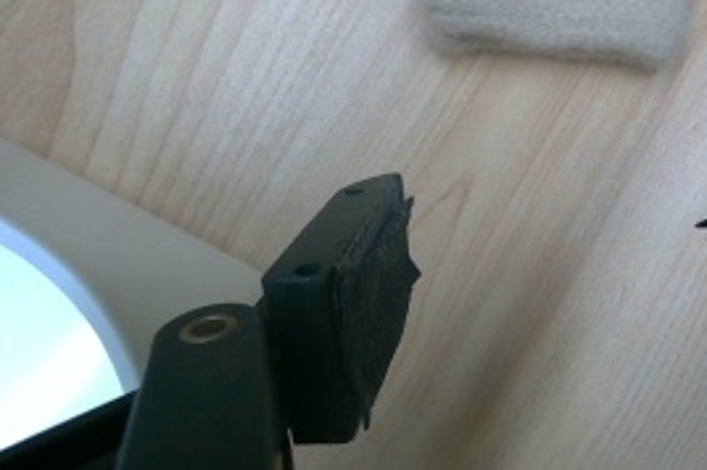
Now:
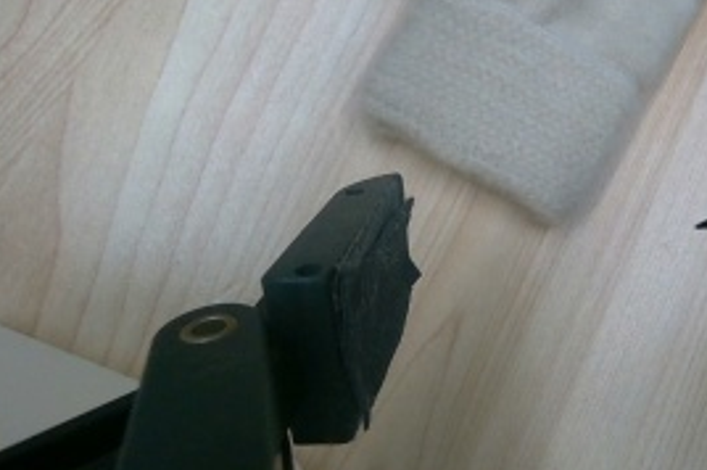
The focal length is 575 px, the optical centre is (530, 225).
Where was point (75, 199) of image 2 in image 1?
[89, 29]
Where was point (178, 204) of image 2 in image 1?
[191, 42]
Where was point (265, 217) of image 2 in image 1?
[277, 62]
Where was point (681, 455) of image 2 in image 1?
[691, 344]
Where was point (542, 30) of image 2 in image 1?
out of view
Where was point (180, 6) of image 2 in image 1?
out of view
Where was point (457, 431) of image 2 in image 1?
[459, 296]
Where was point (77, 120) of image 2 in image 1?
out of view
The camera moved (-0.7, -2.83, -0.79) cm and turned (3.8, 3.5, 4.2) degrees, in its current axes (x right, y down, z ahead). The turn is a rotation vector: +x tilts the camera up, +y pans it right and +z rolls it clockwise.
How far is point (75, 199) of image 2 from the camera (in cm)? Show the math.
In image 1: (89, 29)
Lens distortion: small
Without the rotation = (89, 29) rotated by (-3.8, -3.5, -4.2) degrees = (27, 97)
Disparity in y = 97 − 199 = -102 px
Pixels from centre = 97 − 225 = -128 px
Depth = (focal length × move down − pixels from centre × move ahead) ÷ disparity = (575 × (-2.83) − (-128) × (-0.79)) ÷ (-102) = (-1627.25 − 101.12) ÷ (-102) = -1728.37 ÷ (-102) = 16.9 cm
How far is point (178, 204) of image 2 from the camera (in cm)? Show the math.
In image 1: (191, 42)
Lens distortion: small
Without the rotation = (191, 42) rotated by (-3.8, -3.5, -4.2) degrees = (137, 104)
Disparity in y = 104 − 204 = -100 px
Pixels from centre = 104 − 225 = -121 px
Depth = (focal length × move down − pixels from centre × move ahead) ÷ disparity = (575 × (-2.83) − (-121) × (-0.79)) ÷ (-100) = (-1627.25 − 95.59) ÷ (-100) = -1722.84 ÷ (-100) = 17.2 cm
